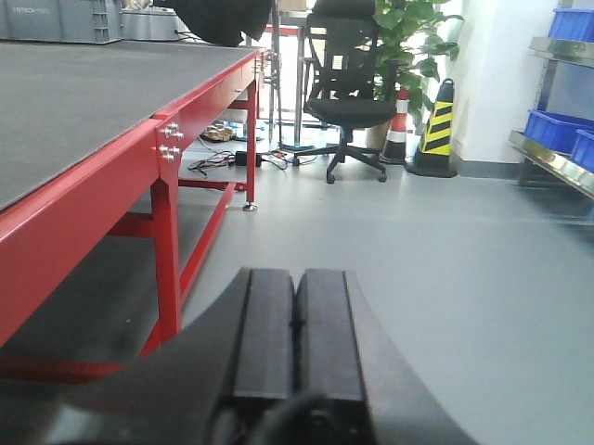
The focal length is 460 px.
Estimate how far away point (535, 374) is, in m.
1.39
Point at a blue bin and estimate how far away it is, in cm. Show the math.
Pixel: (582, 155)
Opposite edges: (582, 130), (582, 166)
Span in the image = 166 - 130 = 36 px
Real span ≈ 17.8 cm
Distance = focal length * real span / span in the image = 460 * 17.8 / 36 = 227.4 cm
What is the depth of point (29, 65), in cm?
138.0
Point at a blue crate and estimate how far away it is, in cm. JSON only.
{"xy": [551, 130], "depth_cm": 241.7}
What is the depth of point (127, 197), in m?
0.72
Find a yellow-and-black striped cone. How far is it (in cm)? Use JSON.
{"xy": [433, 150], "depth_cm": 310.6}
